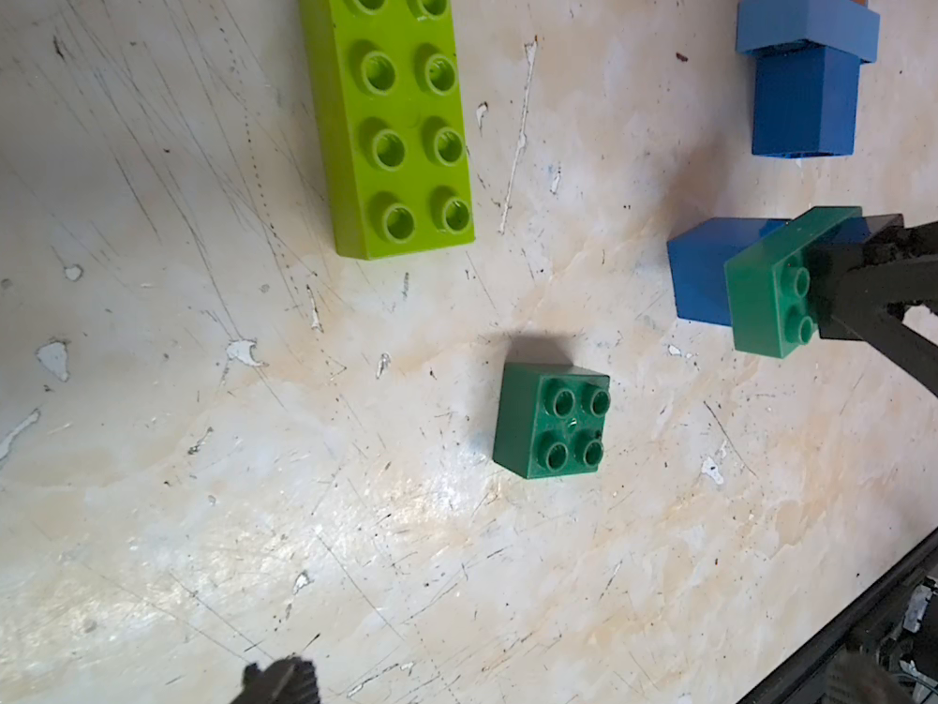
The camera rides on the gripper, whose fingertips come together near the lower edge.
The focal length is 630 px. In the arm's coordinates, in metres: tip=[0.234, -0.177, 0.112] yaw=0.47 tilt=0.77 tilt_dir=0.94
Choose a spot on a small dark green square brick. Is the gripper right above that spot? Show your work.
Small dark green square brick: at (551, 421)
Spot straight below the gripper: (320, 496)
Offset right in the picture ≈ 0.067 m
Offset up in the picture ≈ 0.012 m
Picture right, in the arm's axes = (cos(yaw), sin(yaw)) = (cos(0.47), sin(0.47)) = (0.892, 0.453)
Picture up, in the arm's axes = (-sin(yaw), cos(yaw)) = (-0.453, 0.892)
Move = offset right · picture right + offset up · picture up = 0.067 · (0.892, 0.453) + 0.012 · (-0.453, 0.892) = (0.054, 0.041) m
Goal = tip + move = (0.234, -0.177) + (0.054, 0.041) = (0.288, -0.136) m
Length of the move = √(0.054² + 0.041²) = 0.068 m
Lined up (within 0.02 m)? 0.068 ≥ 0.02, so no
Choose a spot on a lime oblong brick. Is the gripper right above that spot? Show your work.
Lime oblong brick: at (386, 102)
Spot straight below the gripper: (320, 496)
Offset right in the picture ≈ 0.014 m
Offset up in the picture ≈ 0.095 m
Picture right, in the arm's axes = (cos(yaw), sin(yaw)) = (cos(0.47), sin(0.47)) = (0.892, 0.453)
Picture up, in the arm's axes = (-sin(yaw), cos(yaw)) = (-0.453, 0.892)
Move = offset right · picture right + offset up · picture up = 0.014 · (0.892, 0.453) + 0.095 · (-0.453, 0.892) = (-0.031, 0.091) m
Goal = tip + move = (0.234, -0.177) + (-0.031, 0.091) = (0.203, -0.086) m
Length of the move = √((-0.031)² + 0.091²) = 0.096 m
Lined up (within 0.02 m)? 0.096 ≥ 0.02, so no
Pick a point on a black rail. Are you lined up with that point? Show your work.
Black rail: at (778, 697)
Spot straight below the gripper: (320, 496)
Offset right in the picture ≈ 0.259 m
Offset up in the picture ≈ -0.184 m
Picture right, in the arm's axes = (cos(yaw), sin(yaw)) = (cos(0.47), sin(0.47)) = (0.892, 0.453)
Picture up, in the arm's axes = (-sin(yaw), cos(yaw)) = (-0.453, 0.892)
Move = offset right · picture right + offset up · picture up = 0.259 · (0.892, 0.453) + (-0.184) · (-0.453, 0.892) = (0.314, -0.047) m
Goal = tip + move = (0.234, -0.177) + (0.314, -0.047) = (0.548, -0.224) m
Length of the move = √(0.314² + (-0.047)²) = 0.317 m
Lined up (within 0.02 m)? 0.317 ≥ 0.02, so no
